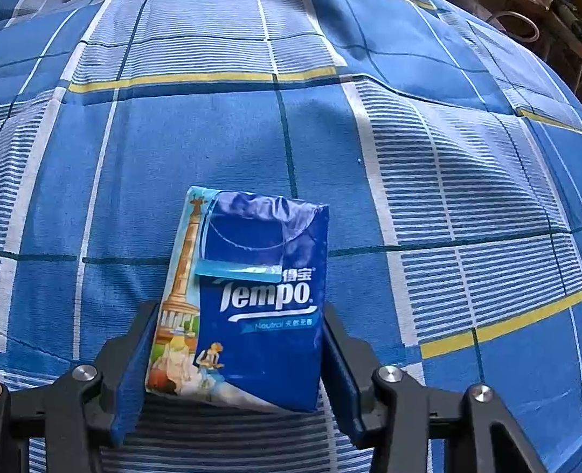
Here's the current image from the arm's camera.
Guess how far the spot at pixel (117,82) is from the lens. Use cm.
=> approx. 16.1 cm
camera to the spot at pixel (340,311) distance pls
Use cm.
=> approx. 13.1 cm
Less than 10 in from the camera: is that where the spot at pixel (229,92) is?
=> yes
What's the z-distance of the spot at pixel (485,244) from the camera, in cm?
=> approx. 15.7 cm
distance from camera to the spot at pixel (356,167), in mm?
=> approx. 161 mm
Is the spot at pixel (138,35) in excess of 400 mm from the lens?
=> no
